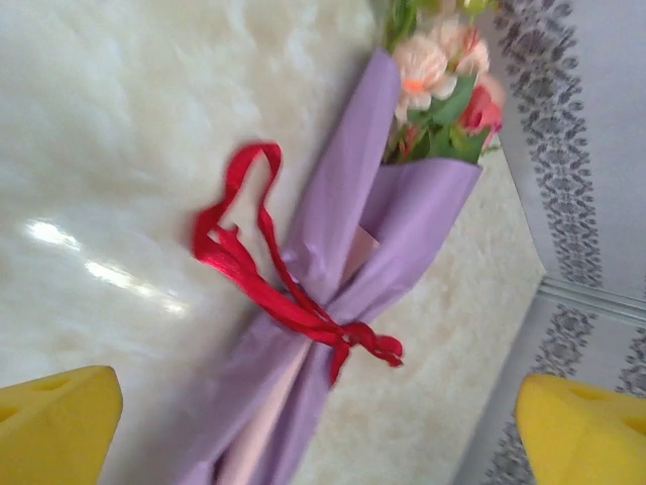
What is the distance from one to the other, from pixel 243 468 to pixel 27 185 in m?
0.208

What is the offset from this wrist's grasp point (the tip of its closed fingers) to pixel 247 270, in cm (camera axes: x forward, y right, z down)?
(17.7, -4.7, -1.8)

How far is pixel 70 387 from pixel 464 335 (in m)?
0.614

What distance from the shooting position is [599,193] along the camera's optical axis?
54.0 cm

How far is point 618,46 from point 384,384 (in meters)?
0.421

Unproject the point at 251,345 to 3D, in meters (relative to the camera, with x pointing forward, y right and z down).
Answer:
(0.287, -0.047, 0.072)

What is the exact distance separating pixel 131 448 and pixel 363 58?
35.1 centimetres

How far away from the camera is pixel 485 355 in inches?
27.23

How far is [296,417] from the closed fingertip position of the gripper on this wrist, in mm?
228

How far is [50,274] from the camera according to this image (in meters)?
0.216

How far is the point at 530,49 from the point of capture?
1.337 feet

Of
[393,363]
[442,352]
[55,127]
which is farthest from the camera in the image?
[442,352]

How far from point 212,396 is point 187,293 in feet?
0.301

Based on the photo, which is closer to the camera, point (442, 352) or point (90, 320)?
point (90, 320)

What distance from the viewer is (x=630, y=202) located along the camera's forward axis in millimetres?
526

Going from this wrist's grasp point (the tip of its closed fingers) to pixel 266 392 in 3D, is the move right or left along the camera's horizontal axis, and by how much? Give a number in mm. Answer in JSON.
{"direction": "left", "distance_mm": 34}

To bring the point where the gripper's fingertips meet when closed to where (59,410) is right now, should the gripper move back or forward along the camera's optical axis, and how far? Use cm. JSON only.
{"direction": "back", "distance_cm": 2.0}

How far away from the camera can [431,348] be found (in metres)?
0.545

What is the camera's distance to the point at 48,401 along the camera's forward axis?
0.240ft

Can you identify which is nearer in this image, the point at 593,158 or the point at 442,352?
the point at 593,158

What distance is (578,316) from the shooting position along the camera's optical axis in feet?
2.565

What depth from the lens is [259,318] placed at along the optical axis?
0.971 ft

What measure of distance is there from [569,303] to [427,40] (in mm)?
694

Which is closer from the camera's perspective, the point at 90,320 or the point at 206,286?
the point at 90,320

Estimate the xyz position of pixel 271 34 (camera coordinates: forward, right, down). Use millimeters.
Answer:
(274, -32, -147)

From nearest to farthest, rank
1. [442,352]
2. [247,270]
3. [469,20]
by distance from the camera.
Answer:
[247,270], [469,20], [442,352]

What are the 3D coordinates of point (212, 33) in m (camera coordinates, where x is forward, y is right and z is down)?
(0.247, -0.065, -0.133)
